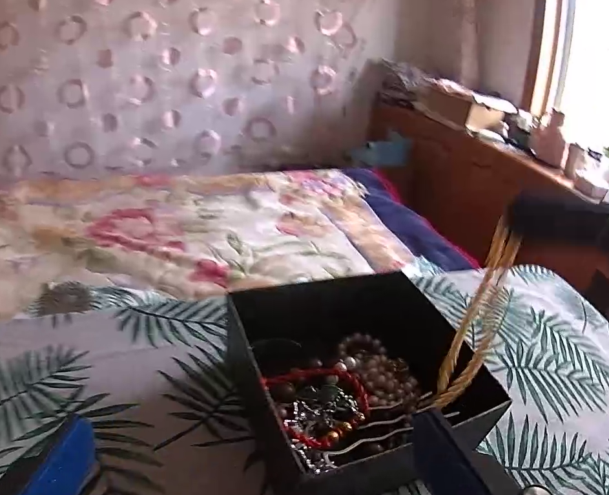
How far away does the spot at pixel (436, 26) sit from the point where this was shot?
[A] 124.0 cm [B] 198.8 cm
[B] 198.8 cm
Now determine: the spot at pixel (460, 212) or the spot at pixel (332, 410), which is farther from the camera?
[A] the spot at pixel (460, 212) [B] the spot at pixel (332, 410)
[A] the spot at pixel (460, 212)
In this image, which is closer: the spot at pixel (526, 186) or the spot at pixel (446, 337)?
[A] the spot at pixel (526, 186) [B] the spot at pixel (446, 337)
[B] the spot at pixel (446, 337)
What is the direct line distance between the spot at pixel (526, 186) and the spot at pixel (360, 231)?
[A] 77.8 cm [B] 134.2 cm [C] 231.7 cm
[A] 77.8 cm
